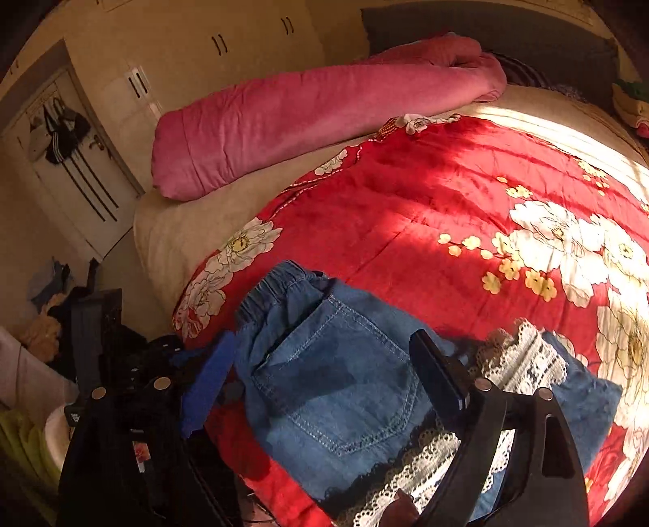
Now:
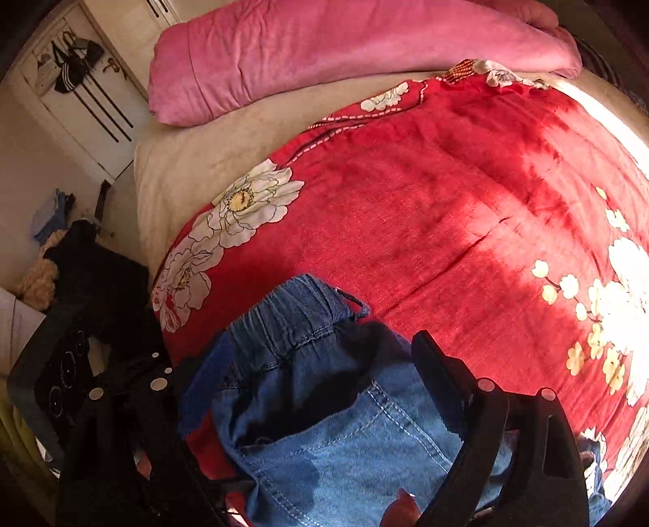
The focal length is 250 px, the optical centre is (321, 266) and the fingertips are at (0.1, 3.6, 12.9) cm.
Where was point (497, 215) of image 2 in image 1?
[408, 218]
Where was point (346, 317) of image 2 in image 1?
[314, 277]
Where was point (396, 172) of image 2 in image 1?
[340, 209]
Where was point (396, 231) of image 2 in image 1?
[343, 242]
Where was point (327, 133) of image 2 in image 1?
[294, 194]
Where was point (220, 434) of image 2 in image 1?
[241, 362]
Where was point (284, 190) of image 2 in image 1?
[270, 234]
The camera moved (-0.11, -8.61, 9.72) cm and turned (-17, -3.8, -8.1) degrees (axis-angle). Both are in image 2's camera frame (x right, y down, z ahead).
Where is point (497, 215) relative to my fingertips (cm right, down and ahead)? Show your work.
Same point in image 1: (408, 218)
Lens distortion: too large to triangulate
Depth ≈ 16.4 cm
Right of the camera ≈ 14.4 cm
Down from the camera ≈ -4.2 cm
From the fingertips = (right, down, depth) − fingertips = (14.4, -4.2, 16.4) − (0.1, 3.6, 12.9) = (14.3, -7.8, 3.5) cm
Between the fingers? no
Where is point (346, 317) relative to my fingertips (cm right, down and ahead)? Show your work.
Same point in image 1: (314, 277)
Lens distortion: small
Without the rotation = (314, 277) rotated by (17, 3.8, 8.1) degrees = (335, 202)
Shift in y = 202 − 317 = -115 px
Pixels from centre = 202 − 266 = -64 px
Depth = (focal length × move down − pixels from centre × move ahead) ÷ shift = (250 × (-8.61) − (-64) × 9.72) ÷ (-115) = (-2152.5 − (-622.08)) ÷ (-115) = -1530.42 ÷ (-115) = 13.3 cm
Right of the camera = (x − centre x) × depth ÷ focal length = (346 − 321) × 13.3 ÷ 250 = 1.3 cm
Down from the camera = (y − centre y) × depth ÷ focal length = (317 − 266) × 13.3 ÷ 250 = 2.7 cm
From the fingertips = (right, down, depth) − fingertips = (1.3, 2.7, 13.3) − (0.1, 3.6, 12.9) = (1.2, -0.9, 0.4) cm
Between the fingers? maybe
